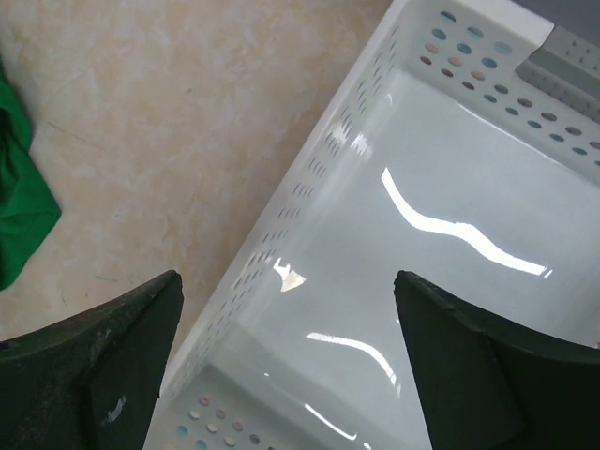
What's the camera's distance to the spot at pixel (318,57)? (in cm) About 32.1 centimeters
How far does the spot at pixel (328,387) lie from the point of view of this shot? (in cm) About 26.5 centimeters
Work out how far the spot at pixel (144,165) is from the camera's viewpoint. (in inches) About 13.9 inches
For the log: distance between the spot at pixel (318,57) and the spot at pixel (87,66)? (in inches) About 8.9 inches
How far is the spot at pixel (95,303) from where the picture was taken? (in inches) About 14.6 inches
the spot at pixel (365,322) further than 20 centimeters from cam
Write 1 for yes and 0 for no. 1
